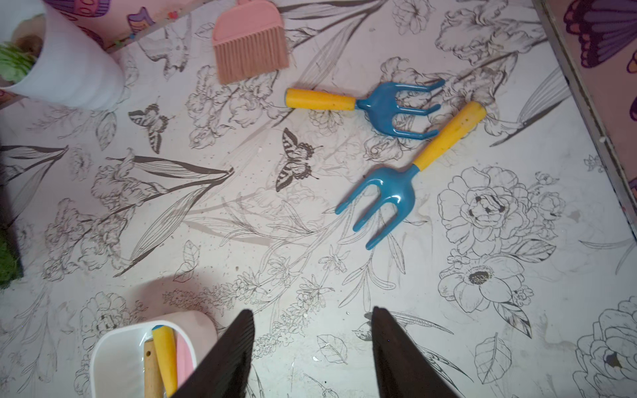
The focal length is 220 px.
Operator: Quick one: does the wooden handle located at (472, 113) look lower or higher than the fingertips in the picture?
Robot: Higher
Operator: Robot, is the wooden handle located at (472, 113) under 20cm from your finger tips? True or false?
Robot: False
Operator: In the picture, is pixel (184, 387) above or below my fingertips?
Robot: Below
